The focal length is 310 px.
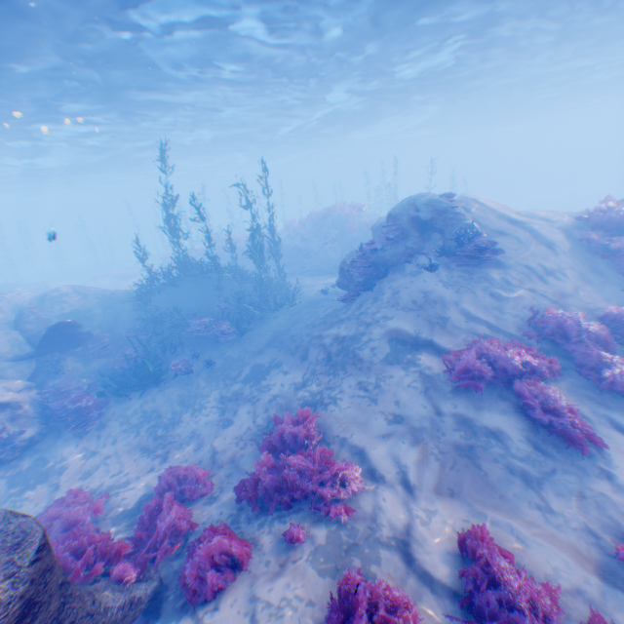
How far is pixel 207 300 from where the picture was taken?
16.1 metres

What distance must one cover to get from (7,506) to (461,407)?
41.7ft

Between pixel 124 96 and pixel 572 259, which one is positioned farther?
pixel 124 96

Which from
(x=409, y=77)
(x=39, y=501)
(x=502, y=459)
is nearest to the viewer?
(x=502, y=459)

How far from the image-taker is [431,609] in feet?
13.1

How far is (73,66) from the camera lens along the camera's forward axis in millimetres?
14852

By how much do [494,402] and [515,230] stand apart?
24.8 feet

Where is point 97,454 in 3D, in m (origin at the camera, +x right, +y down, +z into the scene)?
(-7.20, 4.79, 10.45)

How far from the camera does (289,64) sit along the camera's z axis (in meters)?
18.1

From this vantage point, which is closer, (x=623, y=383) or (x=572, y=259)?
(x=623, y=383)

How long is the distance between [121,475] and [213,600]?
21.4 feet

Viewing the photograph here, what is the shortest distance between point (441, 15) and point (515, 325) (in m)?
16.0

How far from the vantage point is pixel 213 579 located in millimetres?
4559

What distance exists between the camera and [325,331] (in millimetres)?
11727

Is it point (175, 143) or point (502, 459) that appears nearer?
point (502, 459)

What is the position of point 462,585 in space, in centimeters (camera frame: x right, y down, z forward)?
(210, 381, 434)

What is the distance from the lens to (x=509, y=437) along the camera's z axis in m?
6.35

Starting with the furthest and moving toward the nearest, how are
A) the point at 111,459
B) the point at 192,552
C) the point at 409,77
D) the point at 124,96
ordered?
the point at 409,77
the point at 124,96
the point at 111,459
the point at 192,552

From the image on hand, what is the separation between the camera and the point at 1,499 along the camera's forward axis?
30.1 feet

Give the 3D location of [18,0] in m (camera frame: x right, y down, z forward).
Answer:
(-9.72, -10.30, 10.31)

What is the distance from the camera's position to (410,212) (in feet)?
40.8

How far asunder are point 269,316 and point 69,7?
13607 millimetres

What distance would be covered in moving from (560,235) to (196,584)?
14112mm
